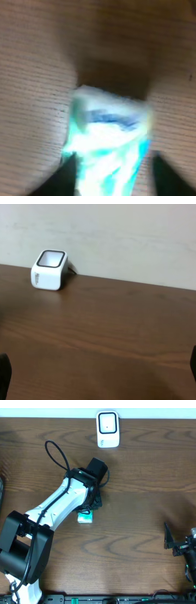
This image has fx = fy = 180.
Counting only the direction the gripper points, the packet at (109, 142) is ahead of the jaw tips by 1.5 centimeters.
